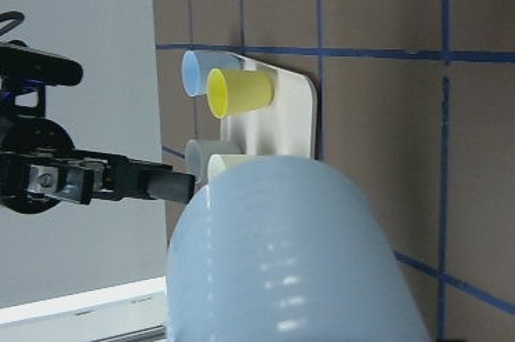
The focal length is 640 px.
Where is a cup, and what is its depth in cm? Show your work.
Location: (235, 91)
Edge pixels: (207, 93), (272, 93)
Size in the image = 272 - 207 = 65 px
Real size ≈ 10.2 cm
Depth = focal length * real size / size in the image = 640 * 10.2 / 65 = 100.4 cm
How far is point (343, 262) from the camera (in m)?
0.14
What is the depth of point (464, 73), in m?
0.64
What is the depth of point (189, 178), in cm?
49.3
